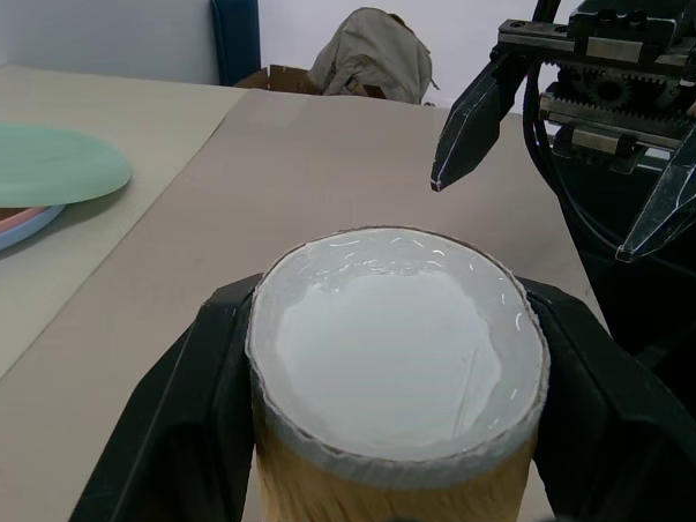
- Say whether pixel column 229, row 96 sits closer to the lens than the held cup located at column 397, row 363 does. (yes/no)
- no
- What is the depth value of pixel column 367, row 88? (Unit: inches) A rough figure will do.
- Maybe 48 inches.
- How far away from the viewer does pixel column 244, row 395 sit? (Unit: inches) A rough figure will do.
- That's 3 inches.
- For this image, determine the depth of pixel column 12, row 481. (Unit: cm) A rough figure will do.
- Somewhere near 23 centimeters.
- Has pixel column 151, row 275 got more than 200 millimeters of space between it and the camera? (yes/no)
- yes
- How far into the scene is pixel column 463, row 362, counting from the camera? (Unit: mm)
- Roughly 70 millimeters from the viewpoint.
